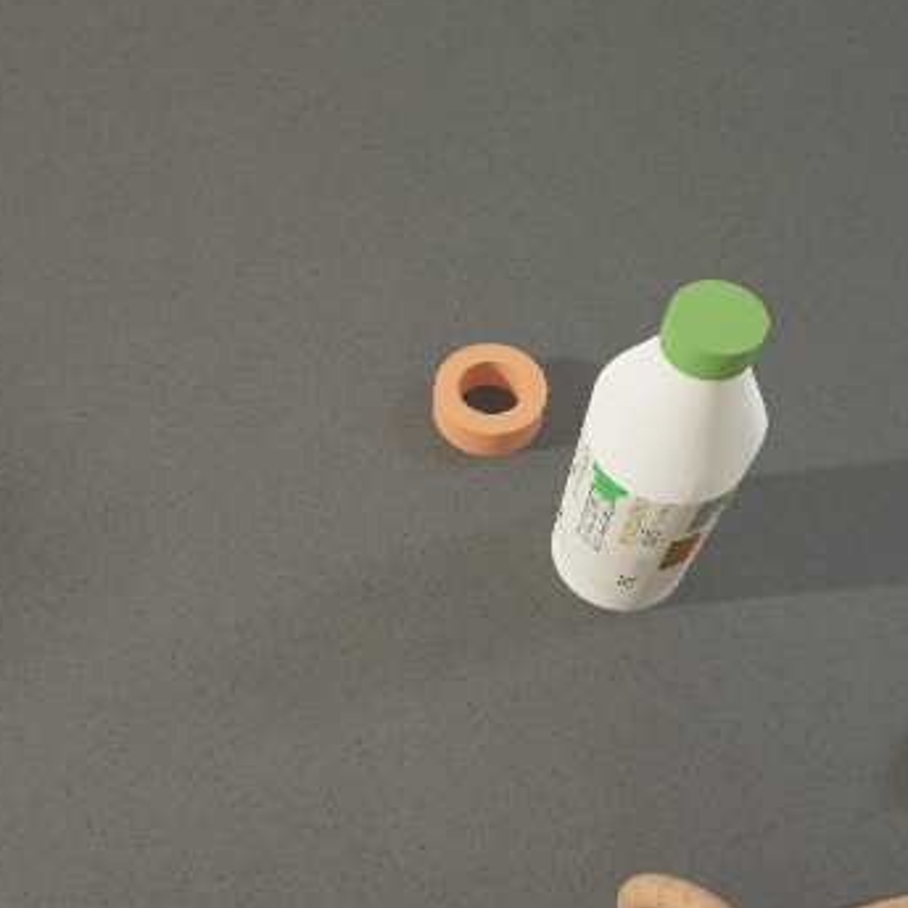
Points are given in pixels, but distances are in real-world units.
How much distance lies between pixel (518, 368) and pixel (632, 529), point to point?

13.3 centimeters

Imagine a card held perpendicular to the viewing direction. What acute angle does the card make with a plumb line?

57 degrees

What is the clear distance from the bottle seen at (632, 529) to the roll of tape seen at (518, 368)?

3.9 centimeters

